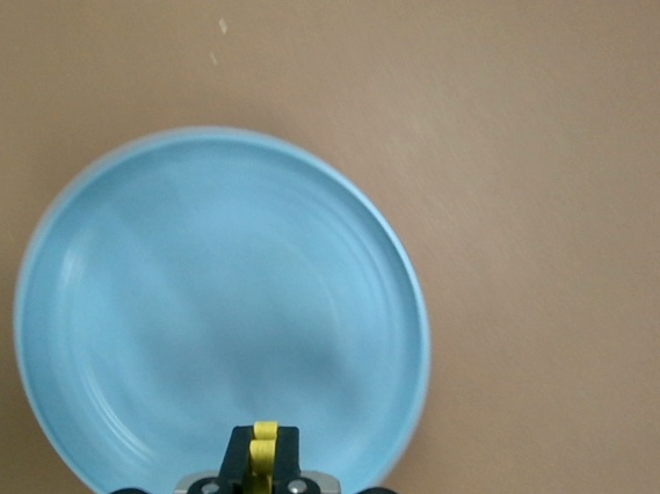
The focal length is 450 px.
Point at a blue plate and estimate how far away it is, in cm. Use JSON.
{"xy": [212, 284], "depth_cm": 22.5}
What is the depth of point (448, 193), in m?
0.212
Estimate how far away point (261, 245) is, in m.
0.220
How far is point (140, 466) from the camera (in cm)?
23.3
